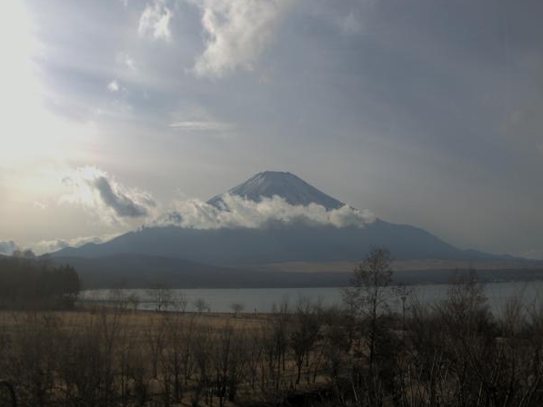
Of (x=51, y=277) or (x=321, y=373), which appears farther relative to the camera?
(x=51, y=277)

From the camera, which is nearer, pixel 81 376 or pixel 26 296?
pixel 81 376

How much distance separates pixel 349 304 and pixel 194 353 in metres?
10.3

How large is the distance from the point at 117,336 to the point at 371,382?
1739 cm

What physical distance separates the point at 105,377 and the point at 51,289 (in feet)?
82.2

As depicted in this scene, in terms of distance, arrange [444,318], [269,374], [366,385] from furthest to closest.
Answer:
[269,374]
[444,318]
[366,385]

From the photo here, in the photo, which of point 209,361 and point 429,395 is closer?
point 429,395

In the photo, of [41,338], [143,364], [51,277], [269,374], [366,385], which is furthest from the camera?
[51,277]

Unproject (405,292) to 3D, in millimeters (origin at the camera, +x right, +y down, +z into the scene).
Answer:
(6867, 4605, 27353)

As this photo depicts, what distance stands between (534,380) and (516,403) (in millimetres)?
333

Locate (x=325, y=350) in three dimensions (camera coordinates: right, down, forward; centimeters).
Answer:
(285, 781, 2831)

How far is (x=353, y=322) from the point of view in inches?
1254

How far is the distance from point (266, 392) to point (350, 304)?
26.5ft

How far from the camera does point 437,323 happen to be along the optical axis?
56.8 ft

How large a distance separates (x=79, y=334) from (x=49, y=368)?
83.5 inches

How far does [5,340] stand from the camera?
18.3 m

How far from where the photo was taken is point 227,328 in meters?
25.9

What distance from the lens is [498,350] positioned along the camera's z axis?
5.57 meters

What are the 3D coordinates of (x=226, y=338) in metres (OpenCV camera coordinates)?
(-2.07, 6.29, 24.81)

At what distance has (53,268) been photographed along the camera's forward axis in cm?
6736

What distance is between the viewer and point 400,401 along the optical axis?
609cm

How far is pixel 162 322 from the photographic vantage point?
25365 millimetres

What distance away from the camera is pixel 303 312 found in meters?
35.7
